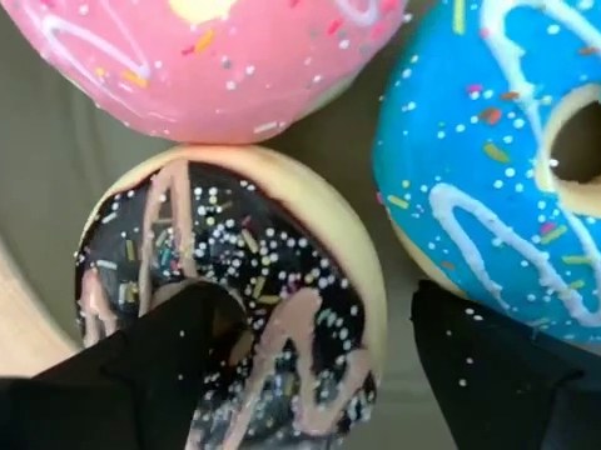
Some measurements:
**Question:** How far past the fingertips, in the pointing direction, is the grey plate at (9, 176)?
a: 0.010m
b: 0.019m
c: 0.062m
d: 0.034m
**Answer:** d

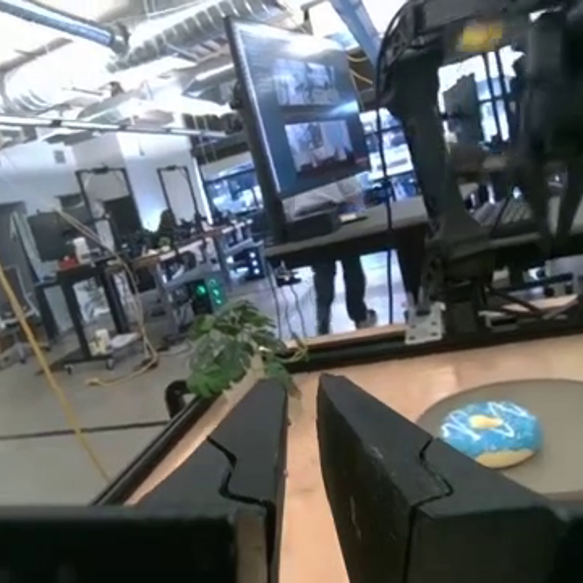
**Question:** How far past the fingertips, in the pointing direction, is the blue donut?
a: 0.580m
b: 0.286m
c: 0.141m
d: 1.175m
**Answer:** b

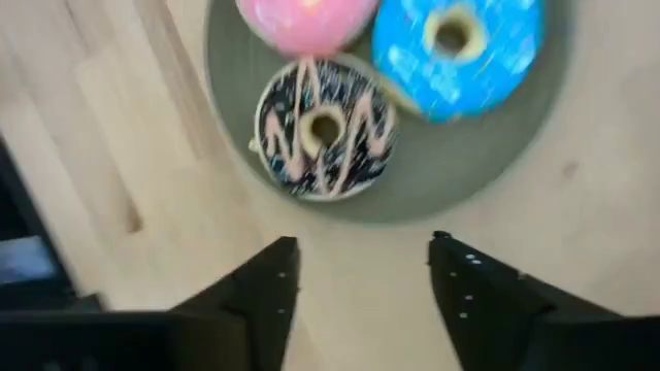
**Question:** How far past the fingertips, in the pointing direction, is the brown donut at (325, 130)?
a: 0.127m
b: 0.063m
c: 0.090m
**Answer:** c

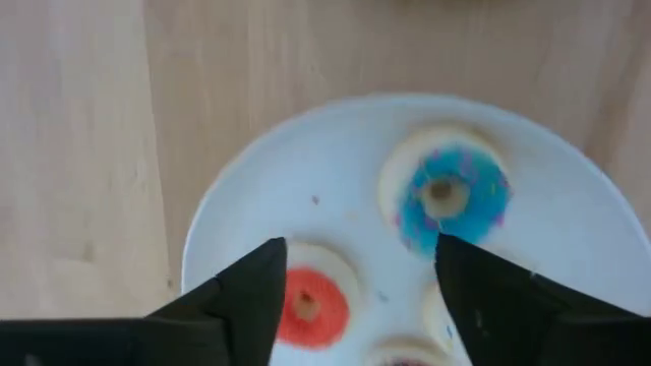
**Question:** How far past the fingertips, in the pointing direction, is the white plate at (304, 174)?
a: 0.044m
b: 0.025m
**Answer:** a

